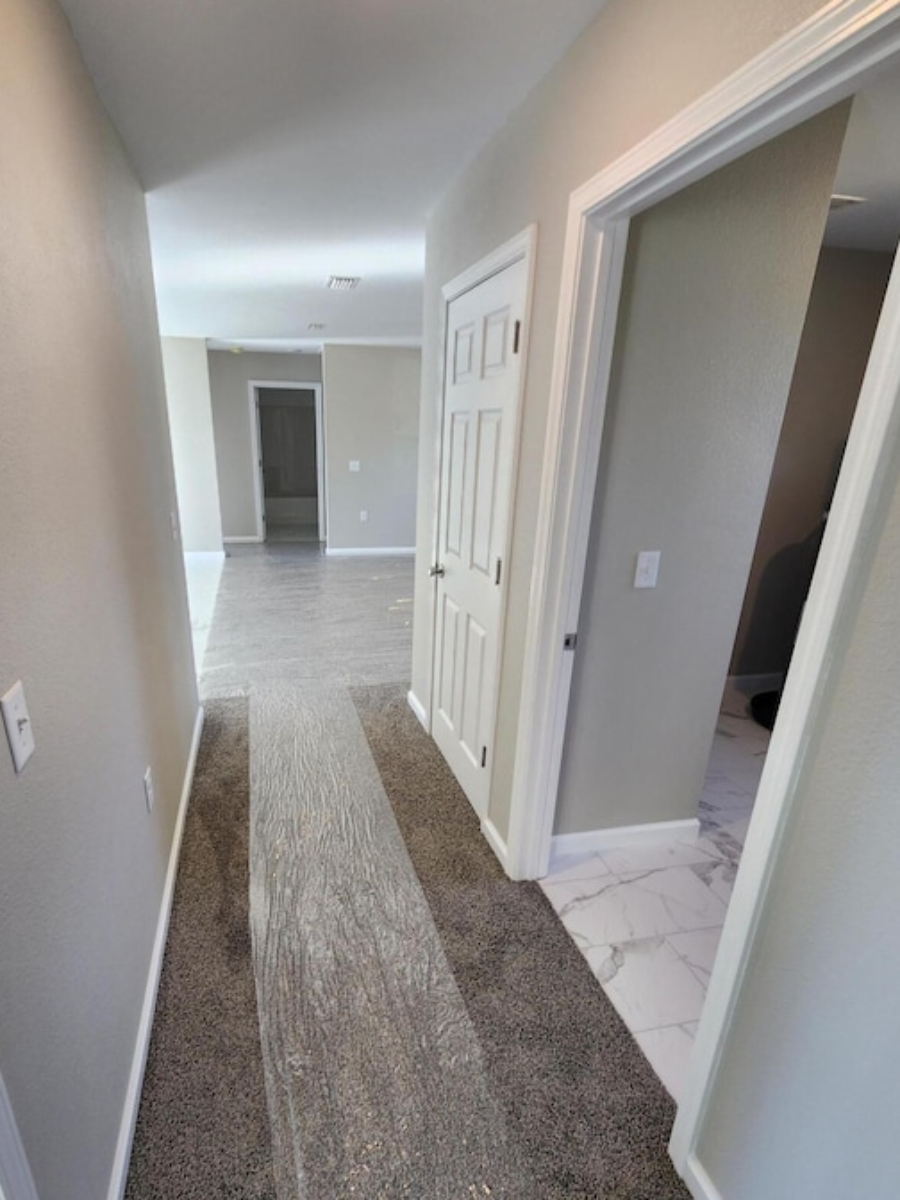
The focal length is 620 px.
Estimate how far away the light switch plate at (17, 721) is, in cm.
94.2
